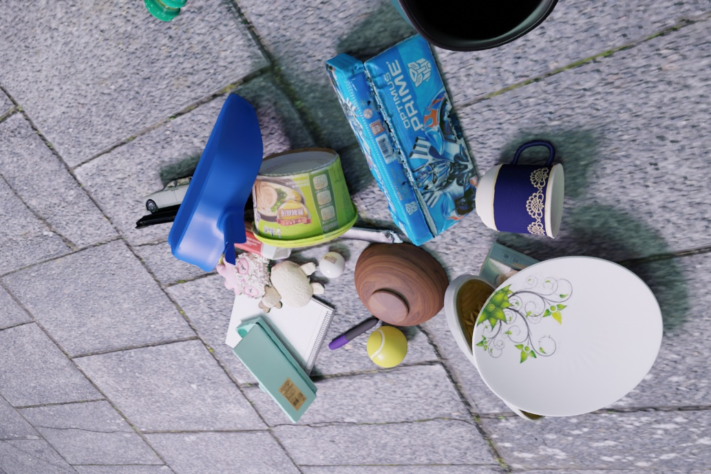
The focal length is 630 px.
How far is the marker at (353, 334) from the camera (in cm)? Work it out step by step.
Edges: (329, 348), (377, 318)
Physical size parallel to the image plane ≈ 9.6 cm
Apparent size = √((377 − 329)² + (348 − 318)²) = 57 px
Distance = focal length × physical size ÷ apparent size = 630 × 9.6 ÷ 57 = 106.1 cm
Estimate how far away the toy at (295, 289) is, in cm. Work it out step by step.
Edges: (264, 289), (324, 289)
Physical size parallel to the image plane ≈ 9.7 cm
Apparent size = 324 − 264 = 60 px
Distance = focal length × physical size ÷ apparent size = 630 × 9.7 ÷ 60 = 101.8 cm
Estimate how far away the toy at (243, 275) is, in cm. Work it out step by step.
Edges: (216, 269), (269, 269)
Physical size parallel to the image plane ≈ 8.9 cm
Apparent size = 269 − 216 = 53 px
Distance = focal length × physical size ÷ apparent size = 630 × 8.9 ÷ 53 = 105.8 cm
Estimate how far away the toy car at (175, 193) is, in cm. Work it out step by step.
Edges: (136, 222), (252, 211)
Physical size parallel to the image plane ≈ 18.2 cm
Apparent size = √((252 − 136)² + (222 − 211)²) = 117 px
Distance = focal length × physical size ÷ apparent size = 630 × 18.2 ÷ 117 = 98.0 cm
